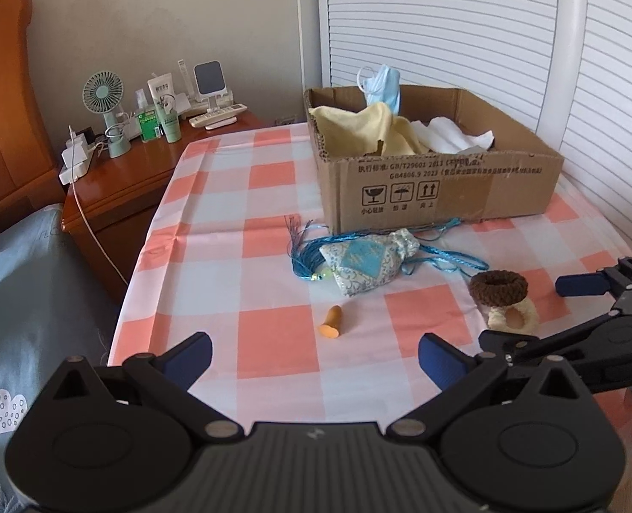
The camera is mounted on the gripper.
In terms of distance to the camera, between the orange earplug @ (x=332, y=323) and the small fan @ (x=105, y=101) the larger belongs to the small fan.
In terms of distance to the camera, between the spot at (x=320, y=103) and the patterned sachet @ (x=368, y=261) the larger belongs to the spot at (x=320, y=103).
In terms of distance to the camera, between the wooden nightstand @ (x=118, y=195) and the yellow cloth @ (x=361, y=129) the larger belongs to the wooden nightstand.
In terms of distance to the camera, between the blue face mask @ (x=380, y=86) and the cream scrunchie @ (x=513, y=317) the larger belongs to the blue face mask.
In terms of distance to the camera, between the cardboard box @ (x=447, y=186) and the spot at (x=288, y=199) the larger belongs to the spot at (x=288, y=199).
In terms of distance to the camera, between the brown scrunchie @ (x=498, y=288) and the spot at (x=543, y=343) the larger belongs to the brown scrunchie @ (x=498, y=288).
